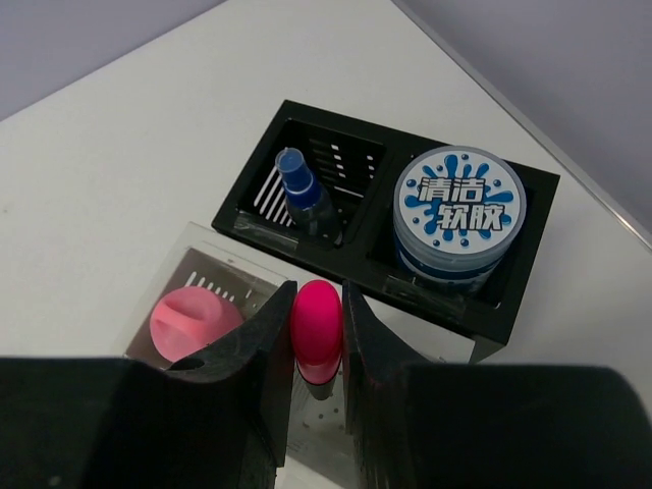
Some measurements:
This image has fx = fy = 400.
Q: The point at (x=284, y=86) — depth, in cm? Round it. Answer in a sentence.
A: From the viewpoint of this photo, the point at (x=284, y=86) is 46 cm away.
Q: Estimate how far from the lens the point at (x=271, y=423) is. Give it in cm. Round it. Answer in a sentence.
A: Relative to the camera, the point at (x=271, y=423) sits at a depth of 8 cm.
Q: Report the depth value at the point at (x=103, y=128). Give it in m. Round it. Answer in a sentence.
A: The point at (x=103, y=128) lies at roughly 0.48 m from the camera.
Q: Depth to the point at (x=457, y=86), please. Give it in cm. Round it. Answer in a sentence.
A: The point at (x=457, y=86) has a depth from the camera of 43 cm.
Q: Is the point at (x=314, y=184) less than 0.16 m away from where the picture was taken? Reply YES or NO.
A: NO.
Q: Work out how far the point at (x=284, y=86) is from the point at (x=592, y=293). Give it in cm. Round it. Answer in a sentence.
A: Going straight from the point at (x=284, y=86) to the point at (x=592, y=293) covers 38 cm.
